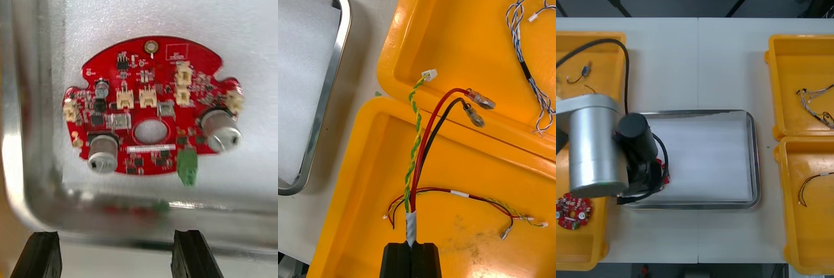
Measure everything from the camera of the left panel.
Input: If I'm looking through this camera, how far away is the metal tray at [18, 178] (centimetres)? Answer in JSON.
Output: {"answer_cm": 13.6}
Input: Would you say the round red circuit board at [150, 113] is wider than 6.3 cm? Answer in JSON.
Output: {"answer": true}
Input: Checking: how far is the metal tray at [18, 178] from the round red circuit board at [150, 113] (centimetres)? Answer in JSON.
Output: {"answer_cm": 7.9}
